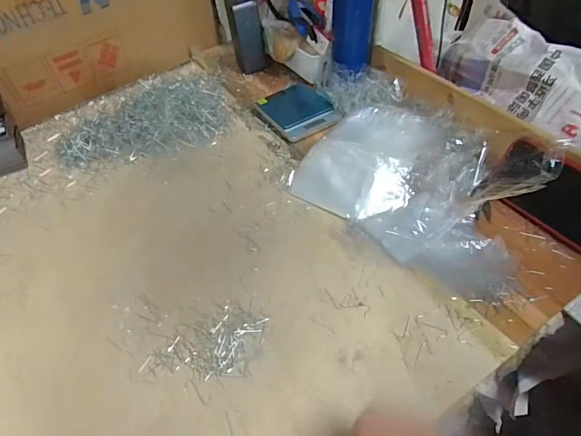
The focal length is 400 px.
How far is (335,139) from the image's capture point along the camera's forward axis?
23.65 inches

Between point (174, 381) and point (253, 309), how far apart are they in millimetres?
117

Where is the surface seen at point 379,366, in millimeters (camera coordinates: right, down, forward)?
(94, 159, 420)

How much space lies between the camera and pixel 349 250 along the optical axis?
0.516 m

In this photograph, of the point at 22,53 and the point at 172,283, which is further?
the point at 22,53

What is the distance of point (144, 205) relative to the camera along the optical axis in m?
0.596

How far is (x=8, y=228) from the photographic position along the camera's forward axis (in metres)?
0.579

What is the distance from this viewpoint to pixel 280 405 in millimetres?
398

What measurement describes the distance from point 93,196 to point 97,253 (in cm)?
11.5

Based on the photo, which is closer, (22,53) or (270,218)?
(270,218)

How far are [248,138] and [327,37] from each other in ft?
0.749

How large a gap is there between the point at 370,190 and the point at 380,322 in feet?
0.610

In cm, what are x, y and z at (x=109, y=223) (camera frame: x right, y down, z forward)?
(-26.1, 0.9, 57.7)

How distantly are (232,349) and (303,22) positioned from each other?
1.831 ft

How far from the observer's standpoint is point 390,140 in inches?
23.00

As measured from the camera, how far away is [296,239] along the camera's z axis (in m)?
0.535

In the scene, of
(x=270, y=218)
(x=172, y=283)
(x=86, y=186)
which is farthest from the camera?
(x=86, y=186)

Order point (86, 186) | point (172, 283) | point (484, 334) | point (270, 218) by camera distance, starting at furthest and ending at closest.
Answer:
point (86, 186), point (270, 218), point (172, 283), point (484, 334)

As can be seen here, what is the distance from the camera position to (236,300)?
1.575ft

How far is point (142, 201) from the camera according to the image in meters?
0.602

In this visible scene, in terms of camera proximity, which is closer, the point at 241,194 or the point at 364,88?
the point at 241,194

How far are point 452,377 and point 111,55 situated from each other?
77.7 centimetres

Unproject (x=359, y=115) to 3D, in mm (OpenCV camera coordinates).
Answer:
(102, -150, 620)
